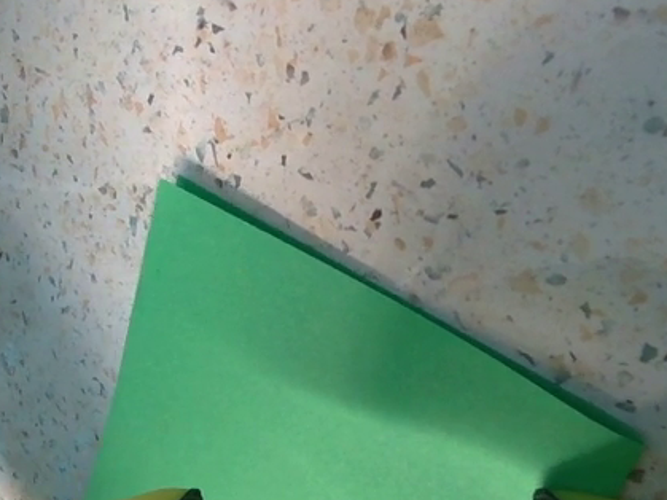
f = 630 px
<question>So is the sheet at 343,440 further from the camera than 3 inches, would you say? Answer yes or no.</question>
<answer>Yes.</answer>
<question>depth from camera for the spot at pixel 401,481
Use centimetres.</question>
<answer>10.2 centimetres.</answer>
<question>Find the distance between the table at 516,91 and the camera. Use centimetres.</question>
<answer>Roughly 8.3 centimetres.</answer>
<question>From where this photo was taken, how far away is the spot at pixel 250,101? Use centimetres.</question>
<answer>Its depth is about 11.1 centimetres.</answer>
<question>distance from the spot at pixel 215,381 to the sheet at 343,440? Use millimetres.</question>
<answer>I'd say 32 millimetres.</answer>
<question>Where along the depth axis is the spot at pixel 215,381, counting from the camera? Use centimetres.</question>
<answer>I'd say 12.7 centimetres.</answer>
